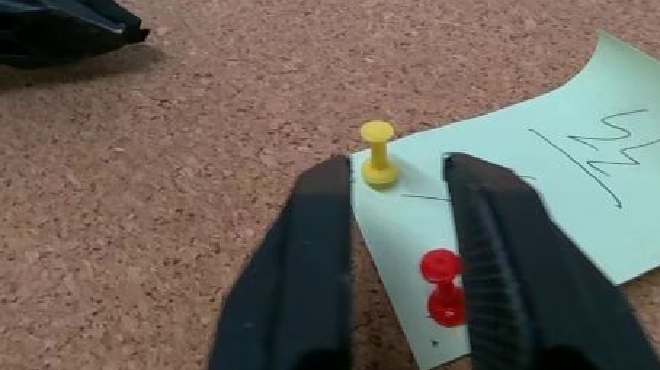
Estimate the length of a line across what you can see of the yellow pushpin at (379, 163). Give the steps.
Real size ≈ 1.4 cm
Opposite edges: (376, 120), (381, 187)
Size in the image = √((381 - 376)² + (187 - 120)²) = 67 px
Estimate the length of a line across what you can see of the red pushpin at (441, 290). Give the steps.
Real size ≈ 1.3 cm
Opposite edges: (438, 248), (445, 326)
Size in the image = √((445 - 438)² + (326 - 248)²) = 78 px
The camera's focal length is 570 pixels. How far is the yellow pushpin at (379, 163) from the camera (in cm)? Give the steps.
Depth = focal length × real size / size in the image = 570 × 1.4 / 67 = 11.9 cm
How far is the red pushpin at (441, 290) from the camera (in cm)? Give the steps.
Depth = focal length × real size / size in the image = 570 × 1.3 / 78 = 9.5 cm
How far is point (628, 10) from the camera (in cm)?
15.6
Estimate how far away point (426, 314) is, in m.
0.098
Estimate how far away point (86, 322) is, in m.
0.104
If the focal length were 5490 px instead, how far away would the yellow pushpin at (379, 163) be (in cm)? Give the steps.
Depth = focal length × real size / size in the image = 5490 × 1.4 / 67 = 114.7 cm
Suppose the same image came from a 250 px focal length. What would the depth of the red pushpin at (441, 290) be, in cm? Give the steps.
Depth = focal length × real size / size in the image = 250 × 1.3 / 78 = 4.2 cm
